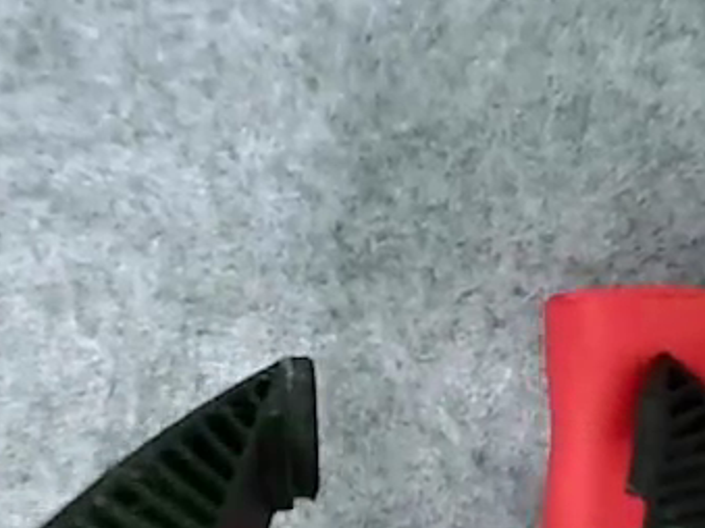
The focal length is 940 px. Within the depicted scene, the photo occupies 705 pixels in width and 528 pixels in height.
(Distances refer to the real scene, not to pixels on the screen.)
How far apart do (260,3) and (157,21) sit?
0.045 feet

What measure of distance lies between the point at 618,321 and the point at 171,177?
63 mm

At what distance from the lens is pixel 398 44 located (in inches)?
4.92

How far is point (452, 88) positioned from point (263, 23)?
2.7 cm

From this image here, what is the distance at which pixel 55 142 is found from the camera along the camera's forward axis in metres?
0.127

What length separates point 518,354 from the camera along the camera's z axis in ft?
0.461

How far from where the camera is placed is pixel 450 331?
13.9 cm

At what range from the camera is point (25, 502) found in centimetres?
14.6

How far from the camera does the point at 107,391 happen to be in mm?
140

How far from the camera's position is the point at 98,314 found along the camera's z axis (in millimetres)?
136

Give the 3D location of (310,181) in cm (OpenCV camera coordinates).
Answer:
(-0.6, -1.1, 13.1)

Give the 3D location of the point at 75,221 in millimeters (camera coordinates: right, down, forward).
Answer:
(-38, -6, 131)

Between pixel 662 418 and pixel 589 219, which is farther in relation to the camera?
pixel 589 219

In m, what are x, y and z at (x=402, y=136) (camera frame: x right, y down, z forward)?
(0.007, -0.018, 0.129)

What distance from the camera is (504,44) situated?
0.125 meters

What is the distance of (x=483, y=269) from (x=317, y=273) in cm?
2.4

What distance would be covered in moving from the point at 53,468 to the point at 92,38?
2.55 inches

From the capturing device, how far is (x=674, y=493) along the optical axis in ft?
0.328
